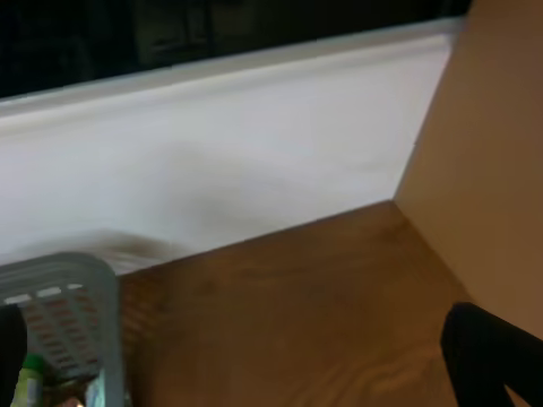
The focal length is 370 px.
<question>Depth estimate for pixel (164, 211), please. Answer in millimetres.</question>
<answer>About 635 mm.</answer>
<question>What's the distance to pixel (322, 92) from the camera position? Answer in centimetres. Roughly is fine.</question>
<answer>About 58 cm.</answer>
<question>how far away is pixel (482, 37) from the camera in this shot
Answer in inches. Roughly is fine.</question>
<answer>About 22 in.</answer>
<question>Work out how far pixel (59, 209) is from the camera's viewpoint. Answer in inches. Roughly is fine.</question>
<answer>About 22 in.</answer>
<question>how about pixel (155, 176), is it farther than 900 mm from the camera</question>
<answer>Nope.</answer>
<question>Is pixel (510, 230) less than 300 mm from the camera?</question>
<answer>Nope.</answer>
